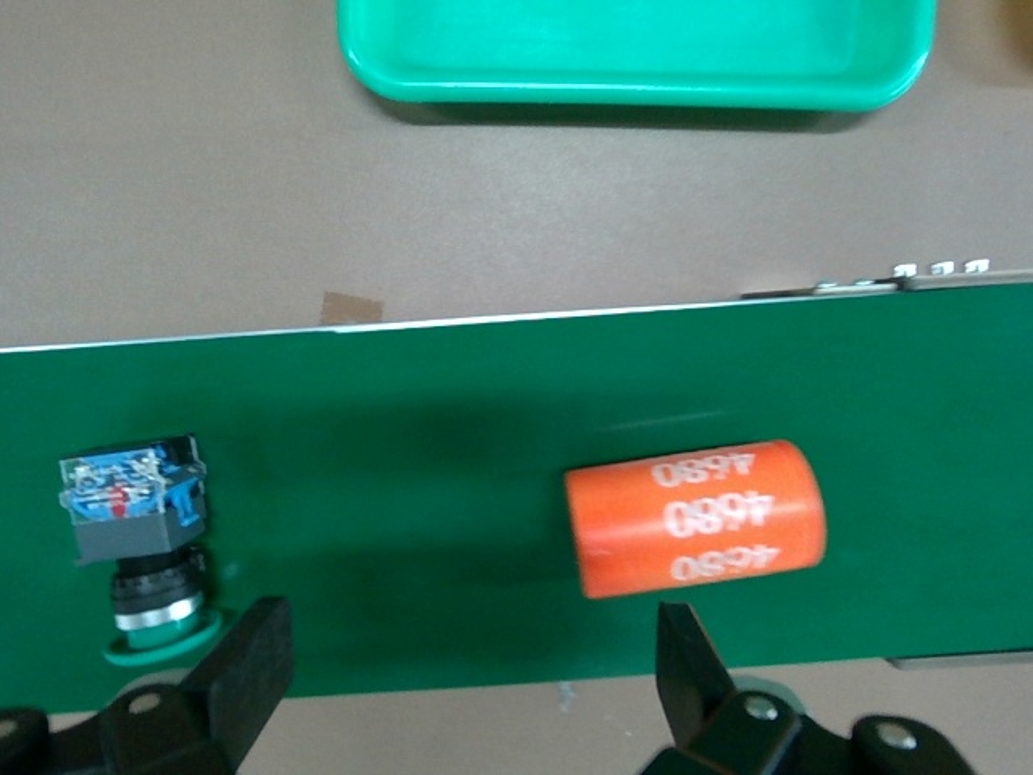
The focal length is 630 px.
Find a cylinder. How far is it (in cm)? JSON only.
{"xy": [693, 519], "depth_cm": 21.1}
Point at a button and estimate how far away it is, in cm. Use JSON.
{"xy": [144, 535], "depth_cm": 21.9}
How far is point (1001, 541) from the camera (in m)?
0.25
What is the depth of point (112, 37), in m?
0.28
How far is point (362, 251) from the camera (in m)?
0.30
